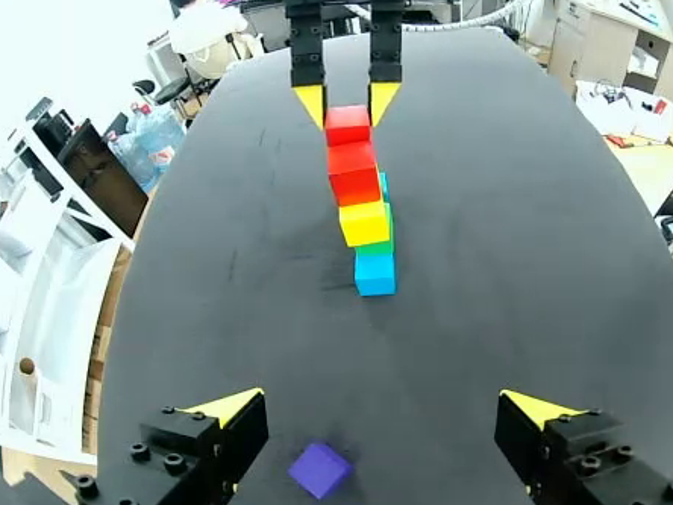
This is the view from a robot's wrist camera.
### Estimate how far from the lens the point at (497, 258) is.
26.6 cm

### How far does the camera sit from the purple cube @ (320, 469)?
18.0 cm

### Need depth of the point at (535, 208) from the camera.
28.6 cm

### how far away is the point at (344, 184) from the camera in this shot
19.9 cm

### Can you tell if the point at (285, 102) is more than 30 cm away from the camera?
yes

### i need the depth for the point at (469, 35)
56.6 cm

### Are the camera and the point at (288, 278) separated by more than 20 cm?
yes

